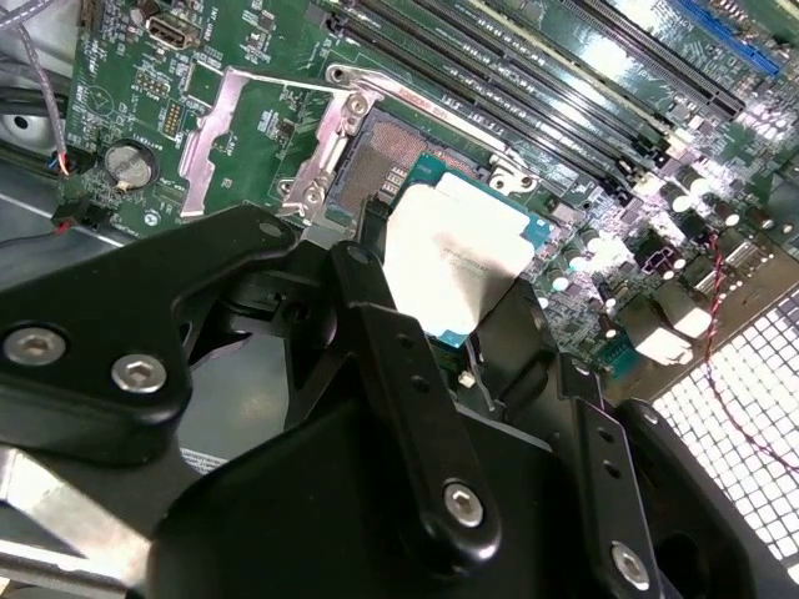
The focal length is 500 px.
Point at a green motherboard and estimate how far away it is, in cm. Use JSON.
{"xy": [601, 100], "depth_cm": 20.0}
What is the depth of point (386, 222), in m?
0.139
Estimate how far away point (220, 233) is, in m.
0.096
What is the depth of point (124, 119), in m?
0.212
